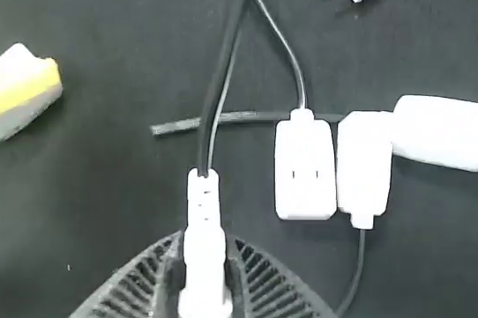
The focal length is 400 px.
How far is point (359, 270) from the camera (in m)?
0.21
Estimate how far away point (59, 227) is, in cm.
23.4
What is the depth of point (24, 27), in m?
0.25
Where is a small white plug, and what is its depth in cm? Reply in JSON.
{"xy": [365, 131], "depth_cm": 19.7}
